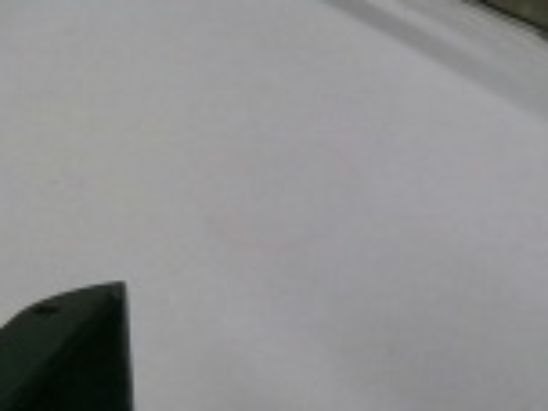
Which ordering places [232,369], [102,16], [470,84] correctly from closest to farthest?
[232,369] < [470,84] < [102,16]

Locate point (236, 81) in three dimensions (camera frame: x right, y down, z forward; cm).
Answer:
(-1.0, -3.6, 23.3)

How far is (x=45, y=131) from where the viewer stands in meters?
0.228

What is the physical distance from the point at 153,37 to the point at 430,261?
0.128 m

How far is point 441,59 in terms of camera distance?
0.746ft

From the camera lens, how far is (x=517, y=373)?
14.8cm

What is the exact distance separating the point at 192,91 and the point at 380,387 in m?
0.114

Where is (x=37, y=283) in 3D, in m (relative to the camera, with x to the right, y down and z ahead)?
(-0.053, 0.018, 0.185)

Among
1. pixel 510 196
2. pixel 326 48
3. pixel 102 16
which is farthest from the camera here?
pixel 102 16

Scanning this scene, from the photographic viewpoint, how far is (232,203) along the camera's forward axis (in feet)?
0.640

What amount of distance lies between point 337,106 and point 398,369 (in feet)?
0.291

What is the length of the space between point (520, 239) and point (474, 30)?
88 mm

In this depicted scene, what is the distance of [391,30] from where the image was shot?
0.242 m

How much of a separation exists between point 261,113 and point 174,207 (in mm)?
40

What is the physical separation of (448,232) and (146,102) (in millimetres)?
99

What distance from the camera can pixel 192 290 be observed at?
0.580ft

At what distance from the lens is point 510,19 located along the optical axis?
0.779ft

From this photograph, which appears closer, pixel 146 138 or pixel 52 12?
pixel 146 138

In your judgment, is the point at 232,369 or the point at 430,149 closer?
the point at 232,369

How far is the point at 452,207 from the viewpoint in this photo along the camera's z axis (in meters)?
0.184

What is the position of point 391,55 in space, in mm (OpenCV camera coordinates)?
(35, -44, 232)

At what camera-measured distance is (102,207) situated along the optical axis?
20.1 centimetres

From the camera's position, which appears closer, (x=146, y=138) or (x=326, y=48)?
(x=146, y=138)
